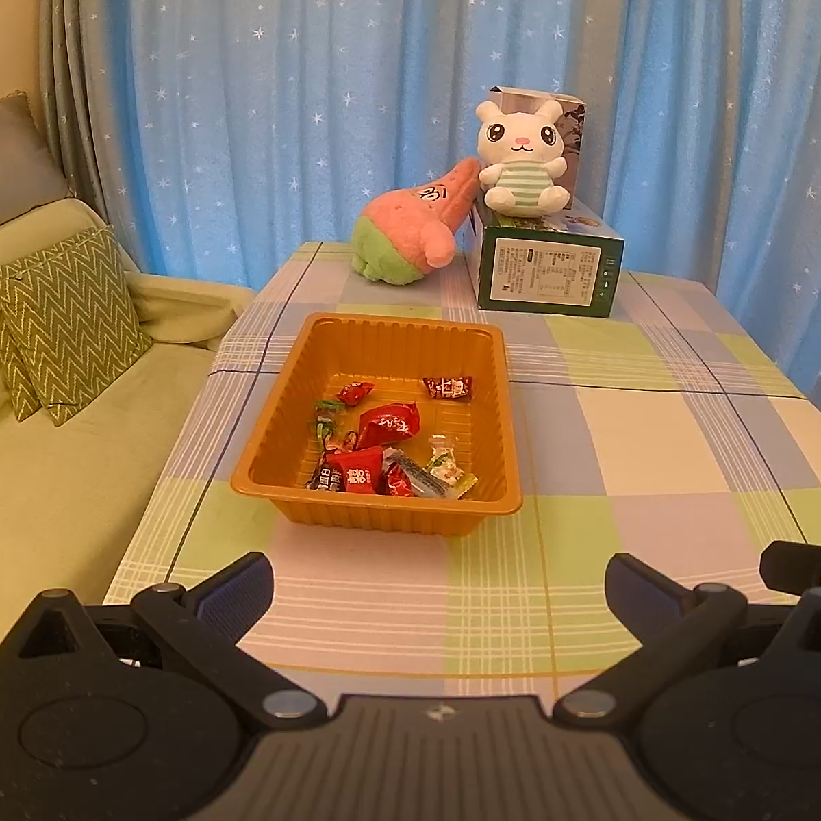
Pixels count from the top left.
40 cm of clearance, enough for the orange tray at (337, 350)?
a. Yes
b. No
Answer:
a. Yes
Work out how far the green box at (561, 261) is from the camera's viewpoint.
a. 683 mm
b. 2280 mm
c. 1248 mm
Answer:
a. 683 mm
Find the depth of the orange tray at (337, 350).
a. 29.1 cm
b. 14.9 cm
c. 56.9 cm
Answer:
c. 56.9 cm
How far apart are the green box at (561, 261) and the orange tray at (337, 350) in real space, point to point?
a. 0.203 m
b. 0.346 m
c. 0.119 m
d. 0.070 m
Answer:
b. 0.346 m
